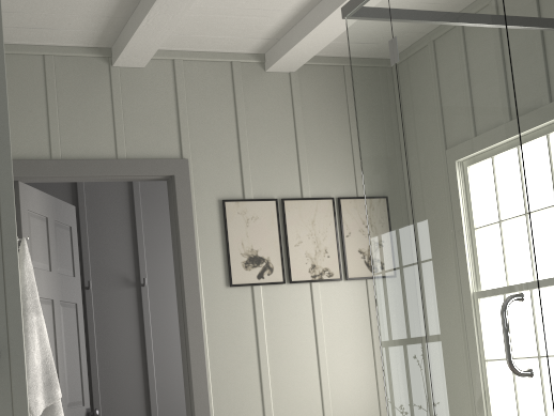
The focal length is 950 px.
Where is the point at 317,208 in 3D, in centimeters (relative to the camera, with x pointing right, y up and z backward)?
(22, 0, -518)

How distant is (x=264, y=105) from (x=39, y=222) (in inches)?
53.7

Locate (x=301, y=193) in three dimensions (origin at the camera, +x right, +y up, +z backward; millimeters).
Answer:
(131, 79, -5170)

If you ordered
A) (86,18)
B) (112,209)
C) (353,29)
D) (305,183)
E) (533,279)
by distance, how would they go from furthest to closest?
(112,209) > (305,183) > (86,18) > (353,29) > (533,279)

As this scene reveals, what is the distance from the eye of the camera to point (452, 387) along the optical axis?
2.88 m

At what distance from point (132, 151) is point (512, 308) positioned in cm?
270

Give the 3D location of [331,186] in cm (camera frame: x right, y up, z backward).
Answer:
(30, 12, -525)

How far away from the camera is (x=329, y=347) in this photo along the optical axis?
199 inches

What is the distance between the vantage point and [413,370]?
10.2 feet

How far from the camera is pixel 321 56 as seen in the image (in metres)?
5.36

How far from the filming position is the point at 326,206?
5196mm

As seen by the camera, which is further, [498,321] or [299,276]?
[299,276]

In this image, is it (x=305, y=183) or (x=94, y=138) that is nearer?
(x=94, y=138)

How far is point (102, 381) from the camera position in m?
5.86

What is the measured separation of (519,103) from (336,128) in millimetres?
2777

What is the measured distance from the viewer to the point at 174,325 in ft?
20.0

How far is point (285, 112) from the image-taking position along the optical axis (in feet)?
17.2

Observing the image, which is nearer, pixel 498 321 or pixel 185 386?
pixel 498 321

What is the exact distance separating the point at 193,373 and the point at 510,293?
7.99 ft

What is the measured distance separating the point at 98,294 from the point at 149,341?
0.44 metres

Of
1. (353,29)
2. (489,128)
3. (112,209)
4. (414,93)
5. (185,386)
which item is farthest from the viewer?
(112,209)

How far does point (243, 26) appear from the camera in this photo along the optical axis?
480cm

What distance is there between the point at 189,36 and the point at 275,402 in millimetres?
1932
